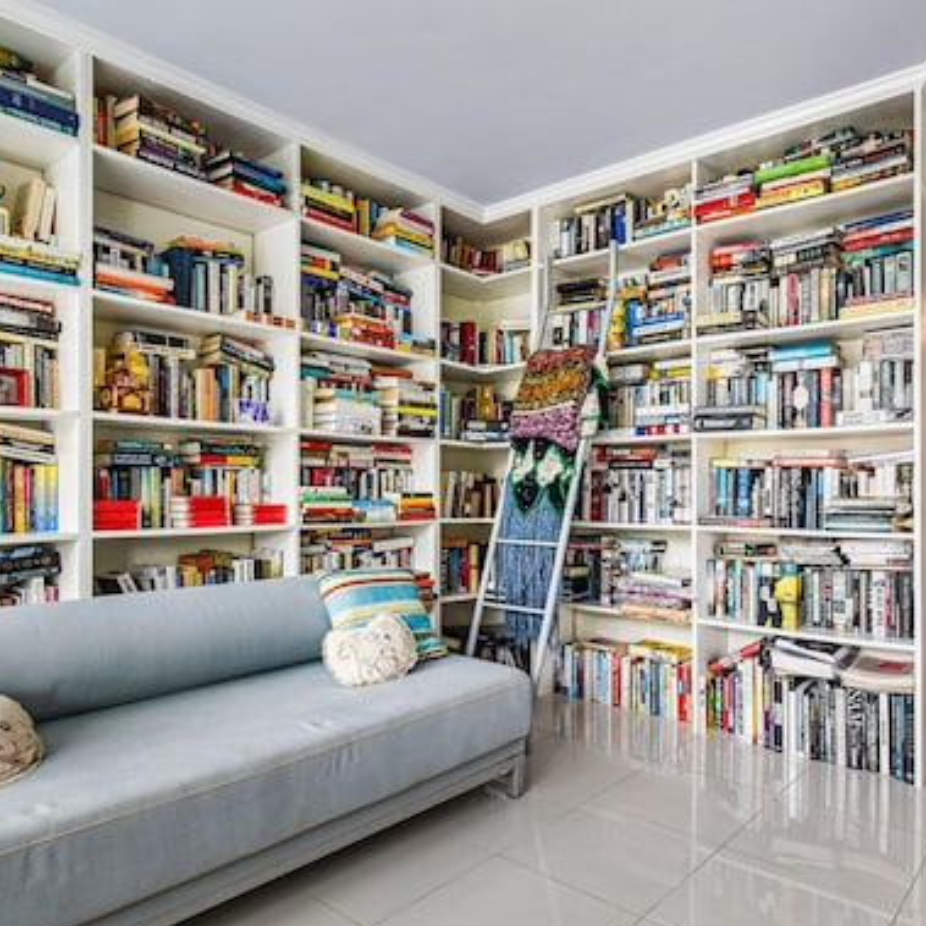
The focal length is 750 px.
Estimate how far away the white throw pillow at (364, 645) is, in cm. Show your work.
Endpoints: (324, 666), (414, 637)
Physical size ≈ 30.2 cm
Size in the image = √((414 − 324)² + (666 − 637)²) = 95 px
Distance = focal length × physical size / size in the image = 750 × 30.2 / 95 = 238.4 cm
